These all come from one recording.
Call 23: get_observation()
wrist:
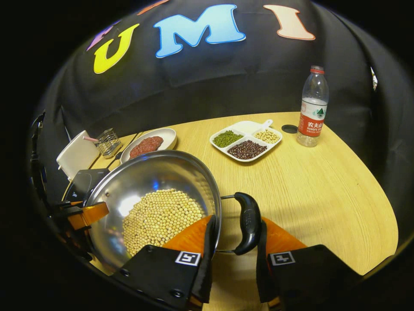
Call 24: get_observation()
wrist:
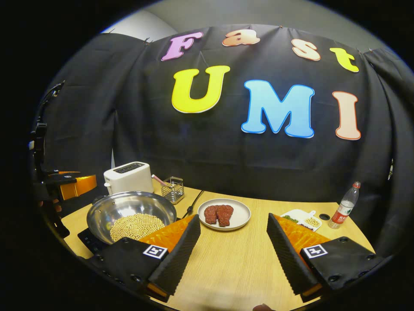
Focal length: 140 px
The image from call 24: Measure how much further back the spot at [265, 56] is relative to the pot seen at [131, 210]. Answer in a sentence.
Relative to the camera, the spot at [265, 56] is deeper than the pot seen at [131, 210] by 13.4 cm.
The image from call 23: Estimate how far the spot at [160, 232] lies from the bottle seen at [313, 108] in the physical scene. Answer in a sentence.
Going straight from the bottle seen at [313, 108] to the spot at [160, 232] covers 40.2 cm.
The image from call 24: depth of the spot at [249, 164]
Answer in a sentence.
From the lens, the spot at [249, 164] is about 65.8 cm away.
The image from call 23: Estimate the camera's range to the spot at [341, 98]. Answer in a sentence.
The depth of the spot at [341, 98] is 31.9 cm.
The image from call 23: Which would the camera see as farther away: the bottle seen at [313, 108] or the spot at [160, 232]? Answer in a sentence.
Comparing how far the bottle seen at [313, 108] and the spot at [160, 232] are from the camera, the farther is the bottle seen at [313, 108].
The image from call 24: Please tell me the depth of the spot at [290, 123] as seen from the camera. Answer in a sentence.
The distance between the lens and the spot at [290, 123] is 54.6 cm.
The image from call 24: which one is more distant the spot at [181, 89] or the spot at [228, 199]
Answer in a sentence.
Of the spot at [181, 89] and the spot at [228, 199], the one with the larger depth is the spot at [181, 89].
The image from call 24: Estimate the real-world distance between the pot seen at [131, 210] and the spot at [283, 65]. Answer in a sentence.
The real-world distance between the pot seen at [131, 210] and the spot at [283, 65] is approximately 99.1 cm.
